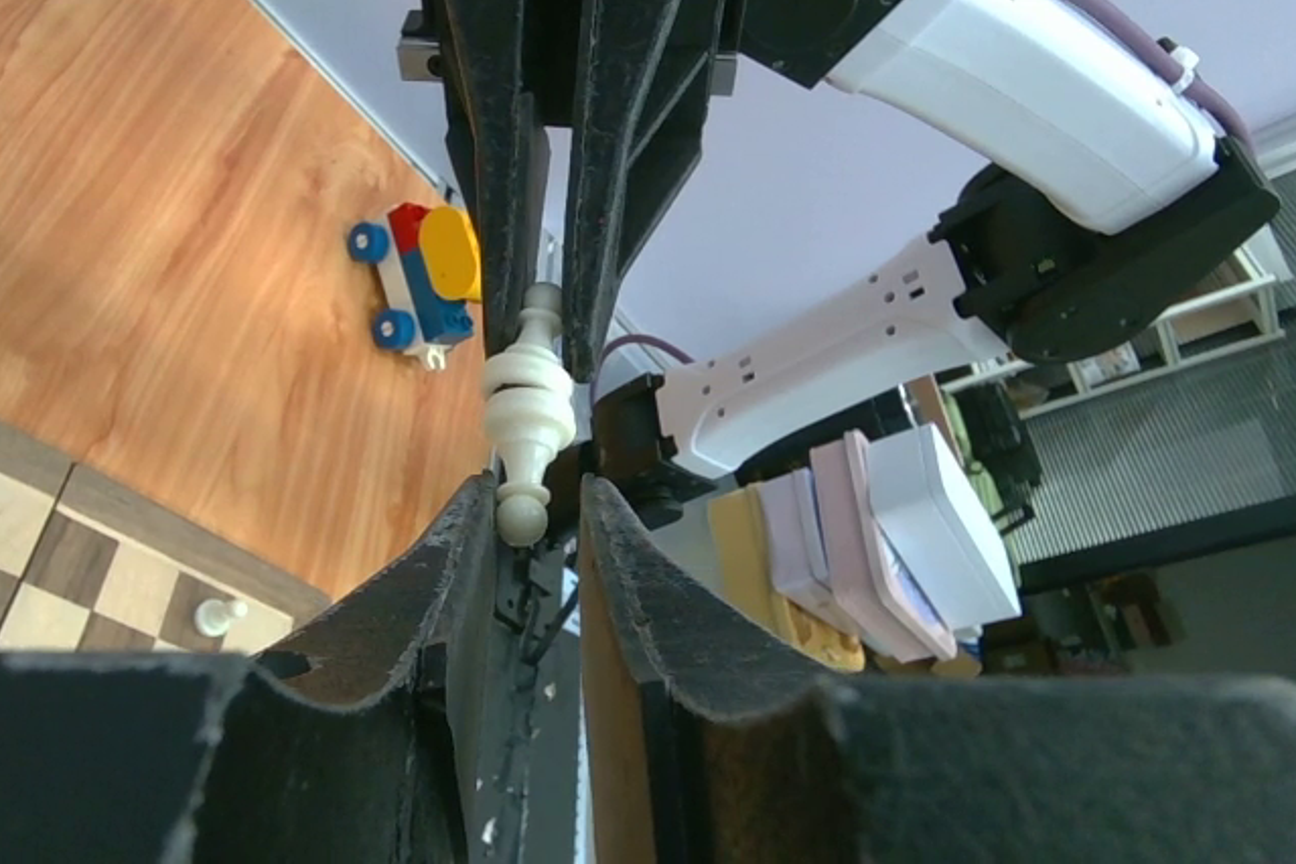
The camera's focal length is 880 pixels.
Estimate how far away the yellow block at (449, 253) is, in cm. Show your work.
True size ≈ 6.2 cm
Edges: (449, 207), (449, 299)
Size in the image = 299 − 207 = 92 px
Distance from the camera = focal length × true size / size in the image = 880 × 6.2 / 92 = 59.3 cm
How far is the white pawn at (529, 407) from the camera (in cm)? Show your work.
True size ≈ 4.2 cm
Edges: (524, 301), (536, 540)
Size in the image = √((536 − 524)² + (540 − 301)²) = 239 px
Distance from the camera = focal length × true size / size in the image = 880 × 4.2 / 239 = 15.5 cm
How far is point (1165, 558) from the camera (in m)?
3.40
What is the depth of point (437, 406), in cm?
61.1
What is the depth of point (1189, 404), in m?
3.60
